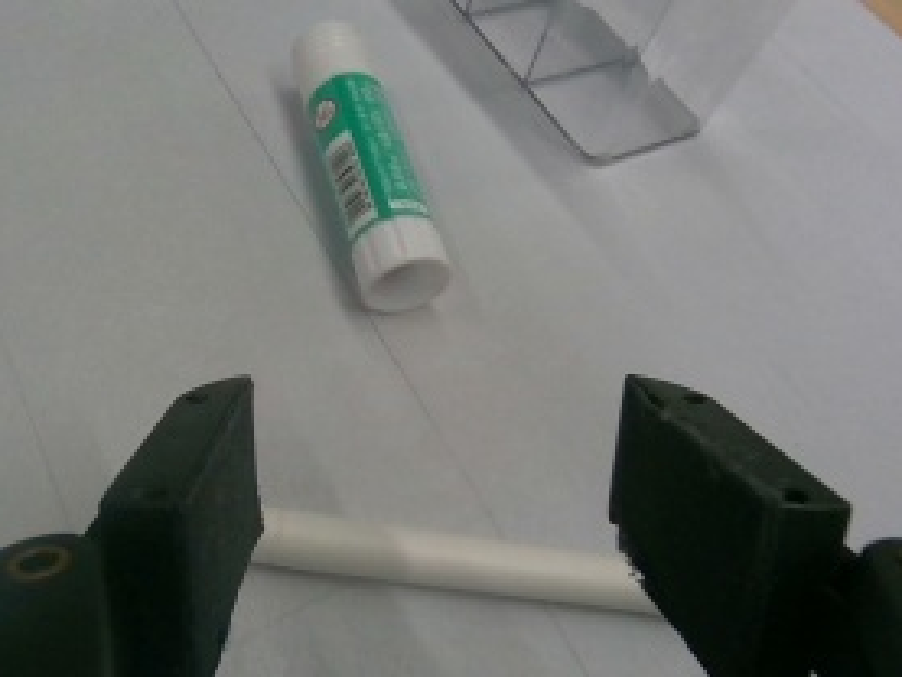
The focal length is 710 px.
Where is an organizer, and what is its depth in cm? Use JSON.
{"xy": [571, 76], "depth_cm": 25.0}
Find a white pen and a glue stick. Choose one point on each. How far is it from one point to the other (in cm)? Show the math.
White pen: at (451, 564), depth ~ 16.2 cm
Glue stick: at (372, 161), depth ~ 19.8 cm
Offset in the image plane ~ 10.5 cm
Depth offset = 19.8 - 16.2 = 3.6 cm
Straight-line distance = sqrt(offset in the image plane**2 + depth offset**2) = sqrt(10.5**2 + 3.6**2) = 11.1 cm
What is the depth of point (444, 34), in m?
0.27
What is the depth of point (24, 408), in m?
0.17
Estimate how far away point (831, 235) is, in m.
0.25
